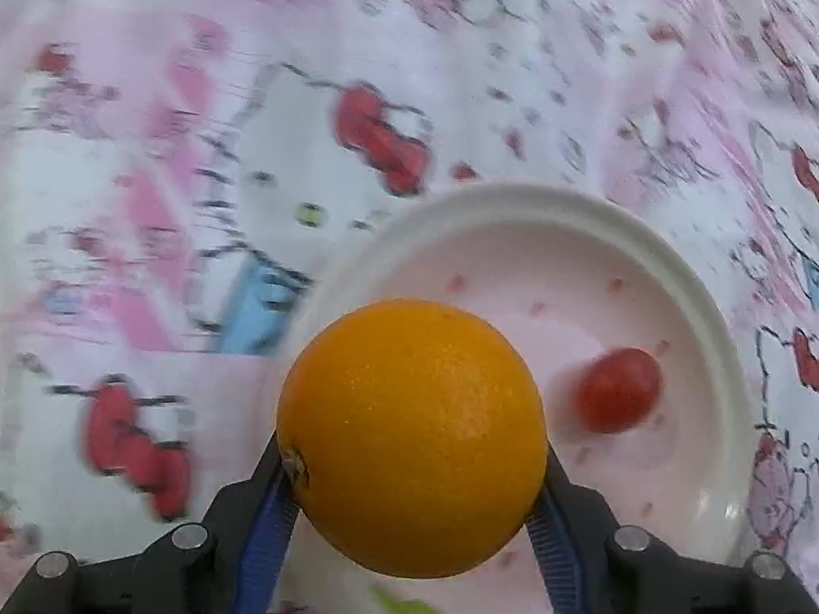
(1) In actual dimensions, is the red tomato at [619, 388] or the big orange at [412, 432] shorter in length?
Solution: The red tomato
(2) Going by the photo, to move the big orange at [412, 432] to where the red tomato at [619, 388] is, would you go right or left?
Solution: Right
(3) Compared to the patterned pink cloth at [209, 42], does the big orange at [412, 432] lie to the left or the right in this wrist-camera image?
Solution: Right
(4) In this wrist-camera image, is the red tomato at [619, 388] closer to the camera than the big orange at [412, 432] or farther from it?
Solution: Farther
